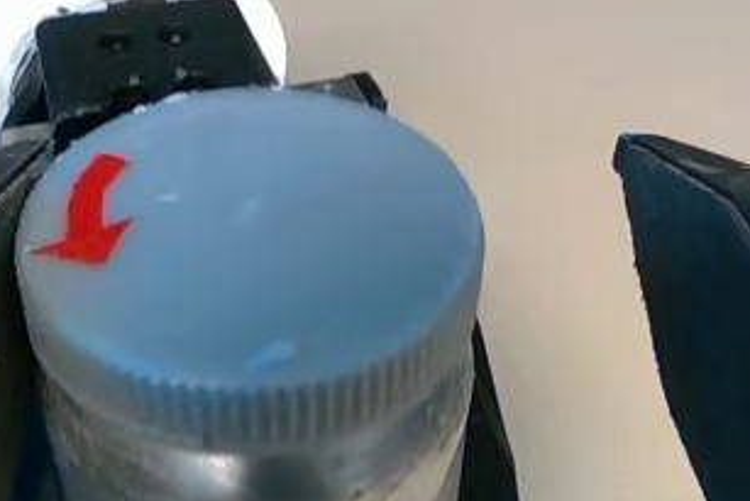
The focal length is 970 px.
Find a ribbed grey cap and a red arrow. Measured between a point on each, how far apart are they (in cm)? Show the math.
Ribbed grey cap: at (284, 226), depth ≈ 10.6 cm
Red arrow: at (89, 243), depth ≈ 10.1 cm
Difference in the image plane ≈ 2.1 cm
Depth difference = 10.6 − 10.1 = 0.5 cm
Straight-line distance = √(difference in the image plane² + depth difference²) = √(2.1² + 0.5²) = 2.2 cm
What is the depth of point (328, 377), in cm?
8.7
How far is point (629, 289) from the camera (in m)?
0.376
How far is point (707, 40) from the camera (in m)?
0.502
